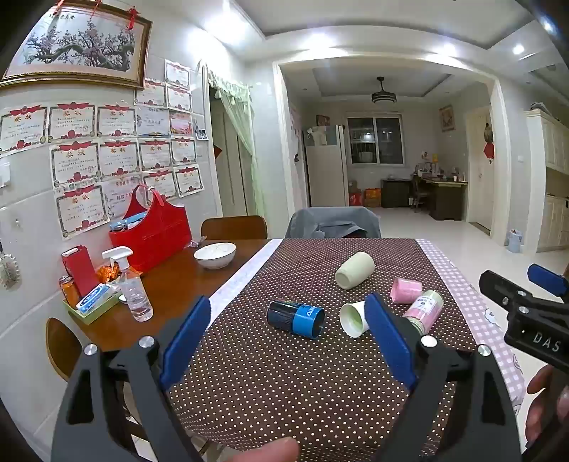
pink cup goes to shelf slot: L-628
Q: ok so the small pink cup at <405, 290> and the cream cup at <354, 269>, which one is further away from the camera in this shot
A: I think the cream cup.
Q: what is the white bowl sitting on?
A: the brown wooden table
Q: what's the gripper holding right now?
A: nothing, it's empty
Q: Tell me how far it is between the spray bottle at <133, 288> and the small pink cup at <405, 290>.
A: The distance is about 0.68 meters.
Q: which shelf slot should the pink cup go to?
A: the pink cup should go to shelf slot L-628.
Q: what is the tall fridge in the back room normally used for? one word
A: cooling
